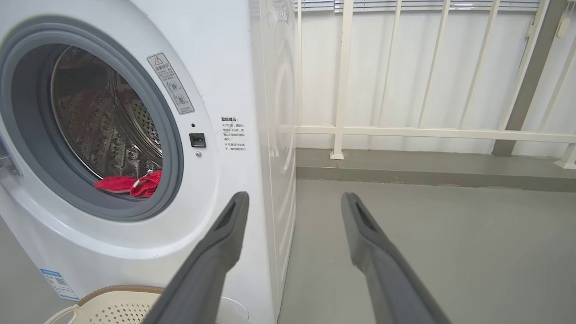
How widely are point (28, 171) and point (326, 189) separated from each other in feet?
2.958

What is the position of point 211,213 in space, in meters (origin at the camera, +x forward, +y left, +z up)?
(0.369, 0.122, -0.082)

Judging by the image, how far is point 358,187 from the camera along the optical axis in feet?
3.424

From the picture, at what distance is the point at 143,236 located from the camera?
44.4 centimetres

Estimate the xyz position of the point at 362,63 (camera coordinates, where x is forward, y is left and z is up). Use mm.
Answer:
(1043, -336, 446)

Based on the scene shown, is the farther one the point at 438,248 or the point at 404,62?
the point at 404,62

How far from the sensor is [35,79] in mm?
366

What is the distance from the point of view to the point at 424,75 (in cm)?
103.1

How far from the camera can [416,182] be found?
105.3 centimetres

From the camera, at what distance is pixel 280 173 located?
1.518ft

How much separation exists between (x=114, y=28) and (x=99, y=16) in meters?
0.022

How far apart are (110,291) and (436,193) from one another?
1.131 metres

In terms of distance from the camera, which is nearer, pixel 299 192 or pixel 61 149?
pixel 61 149

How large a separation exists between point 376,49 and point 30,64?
1096 millimetres

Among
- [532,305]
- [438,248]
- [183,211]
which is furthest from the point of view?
[438,248]

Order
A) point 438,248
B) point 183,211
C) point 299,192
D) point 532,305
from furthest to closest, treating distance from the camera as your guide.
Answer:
point 299,192
point 438,248
point 532,305
point 183,211

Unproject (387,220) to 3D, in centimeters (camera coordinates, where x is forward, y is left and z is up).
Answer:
(84.1, -35.8, -21.2)

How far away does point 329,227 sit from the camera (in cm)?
81.2

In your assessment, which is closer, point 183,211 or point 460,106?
point 183,211

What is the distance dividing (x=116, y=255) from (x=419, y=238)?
2.737ft

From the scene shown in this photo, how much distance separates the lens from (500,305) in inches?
21.17

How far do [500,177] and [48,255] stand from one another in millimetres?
1549

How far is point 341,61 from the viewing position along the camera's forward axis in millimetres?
959
